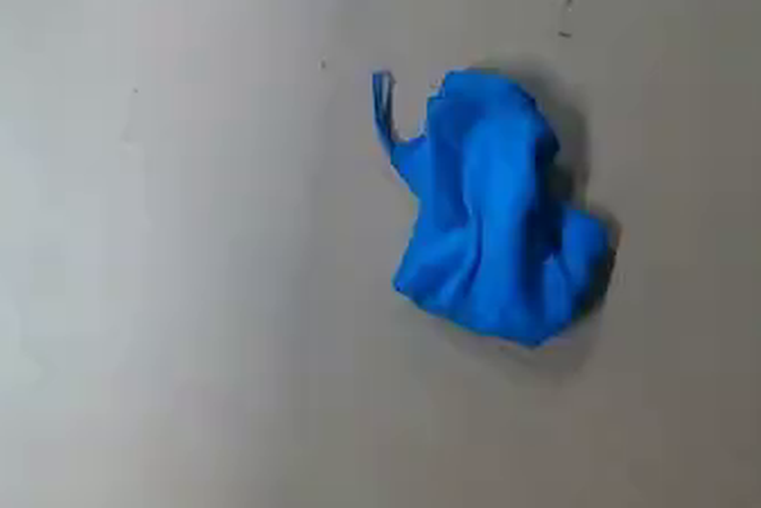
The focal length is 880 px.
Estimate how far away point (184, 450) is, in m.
0.570
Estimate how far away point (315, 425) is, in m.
0.564
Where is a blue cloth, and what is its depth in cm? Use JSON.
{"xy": [504, 260], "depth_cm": 49.9}
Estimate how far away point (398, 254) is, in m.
0.541
